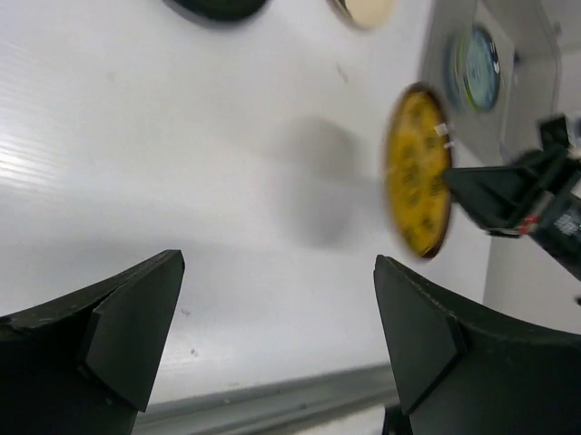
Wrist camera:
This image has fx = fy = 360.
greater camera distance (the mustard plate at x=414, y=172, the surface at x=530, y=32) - the surface at x=530, y=32
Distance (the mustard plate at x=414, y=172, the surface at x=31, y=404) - 308 mm
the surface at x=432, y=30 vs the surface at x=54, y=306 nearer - the surface at x=54, y=306
